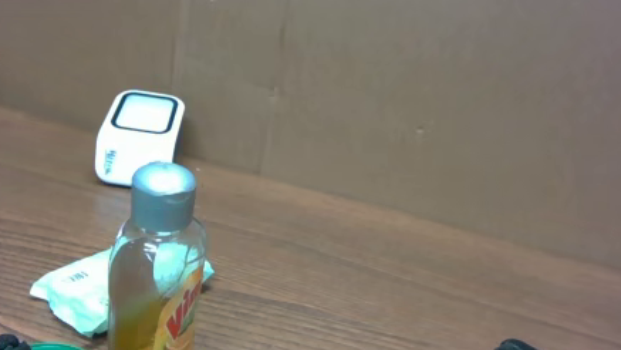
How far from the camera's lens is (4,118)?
26.02 inches

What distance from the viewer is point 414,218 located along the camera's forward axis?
2.047ft

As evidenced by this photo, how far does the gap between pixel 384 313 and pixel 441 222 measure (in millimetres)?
241

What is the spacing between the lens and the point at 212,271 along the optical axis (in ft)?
1.331

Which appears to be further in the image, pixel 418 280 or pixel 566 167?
pixel 566 167

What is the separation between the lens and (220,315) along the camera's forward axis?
0.371m

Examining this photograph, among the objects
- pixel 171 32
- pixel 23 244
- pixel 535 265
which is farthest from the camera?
pixel 171 32

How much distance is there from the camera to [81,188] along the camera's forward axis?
1.685 ft

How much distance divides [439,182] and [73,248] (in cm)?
44.2

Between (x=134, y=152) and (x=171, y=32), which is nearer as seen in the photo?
(x=134, y=152)

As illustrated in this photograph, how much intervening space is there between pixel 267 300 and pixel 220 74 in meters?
0.342

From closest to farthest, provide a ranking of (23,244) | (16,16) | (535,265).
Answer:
1. (23,244)
2. (535,265)
3. (16,16)

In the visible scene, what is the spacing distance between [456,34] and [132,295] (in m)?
0.475

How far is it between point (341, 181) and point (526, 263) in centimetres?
24.6

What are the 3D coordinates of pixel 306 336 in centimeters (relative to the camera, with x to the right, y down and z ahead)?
(-0.4, 13.1, 37.2)

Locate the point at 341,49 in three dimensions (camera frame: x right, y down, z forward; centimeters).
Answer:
(3.7, -15.5, 58.2)

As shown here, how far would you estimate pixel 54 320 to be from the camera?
0.325 metres

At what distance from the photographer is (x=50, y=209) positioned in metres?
0.459

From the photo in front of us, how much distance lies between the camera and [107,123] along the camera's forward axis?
534mm

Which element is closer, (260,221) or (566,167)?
(260,221)

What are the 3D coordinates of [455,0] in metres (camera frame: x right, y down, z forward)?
(0.162, -0.196, 0.542)

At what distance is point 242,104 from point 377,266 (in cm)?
28.8

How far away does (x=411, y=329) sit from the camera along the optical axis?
40.9 cm
